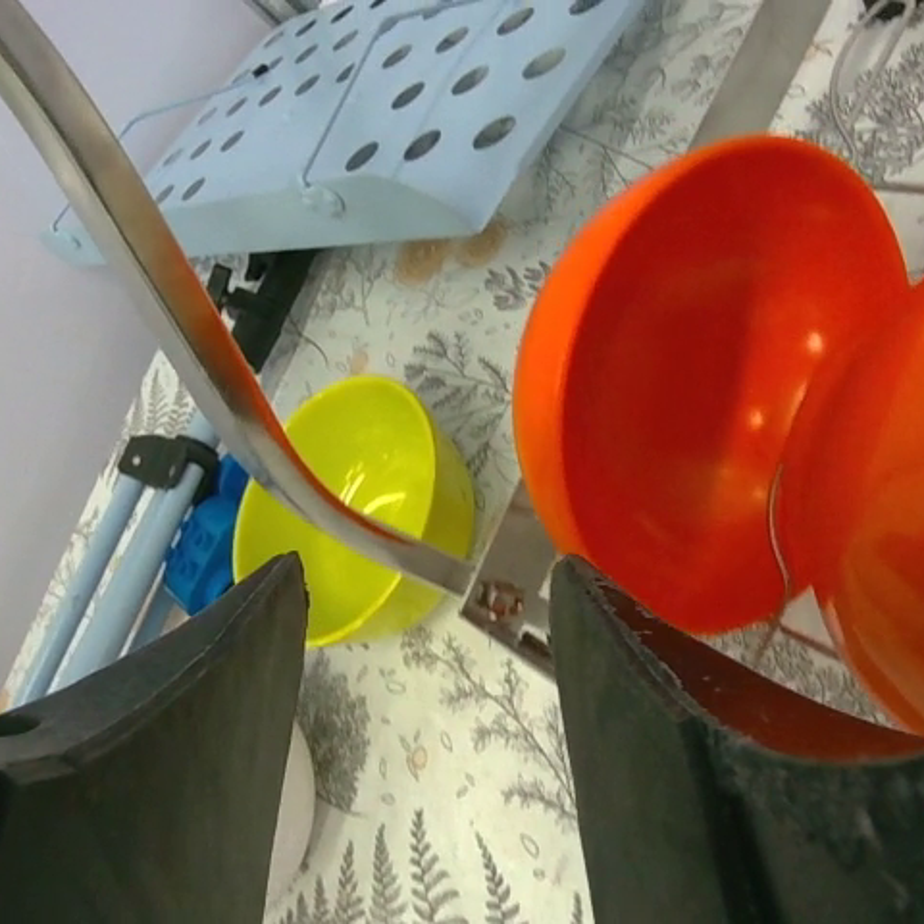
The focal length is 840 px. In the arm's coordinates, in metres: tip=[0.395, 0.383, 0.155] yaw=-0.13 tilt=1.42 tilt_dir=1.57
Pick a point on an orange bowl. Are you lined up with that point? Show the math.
Orange bowl: at (730, 270)
Where the gripper would land if lowered vertically: (748, 714)
Offset right in the image ≈ 0.048 m (as if seen from straight overhead; perspective puts the point's pixel left of the landing spot)
Offset up in the image ≈ 0.081 m
Image right, in the arm's axes = (cos(yaw), sin(yaw)) = (cos(-0.13), sin(-0.13)) = (0.992, -0.130)
Image up, in the arm's axes = (-sin(yaw), cos(yaw)) = (0.130, 0.992)
Move = offset right × image right + offset up × image up = 0.048 × (0.992, -0.130) + 0.081 × (0.130, 0.992) = (0.058, 0.074) m
Goal = tip + move = (0.395, 0.383) + (0.058, 0.074) = (0.453, 0.457) m
Length of the move = √(0.058² + 0.074²) = 0.094 m
Lined up (within 0.02 m)? 0.094 ≥ 0.02, so no
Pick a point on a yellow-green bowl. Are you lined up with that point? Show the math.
Yellow-green bowl: at (372, 443)
Where the gripper would land if lowered vertically: (748, 714)
Offset right in the image ≈ -0.133 m
Offset up in the image ≈ 0.131 m
Image right, in the arm's axes = (cos(yaw), sin(yaw)) = (cos(-0.13), sin(-0.13)) = (0.992, -0.130)
Image up, in the arm's axes = (-sin(yaw), cos(yaw)) = (0.130, 0.992)
Move = offset right × image right + offset up × image up = -0.133 × (0.992, -0.130) + 0.131 × (0.130, 0.992) = (-0.115, 0.147) m
Goal = tip + move = (0.395, 0.383) + (-0.115, 0.147) = (0.280, 0.530) m
Length of the move = √((-0.115)² + 0.147²) = 0.187 m
Lined up (within 0.02 m)? 0.187 ≥ 0.02, so no
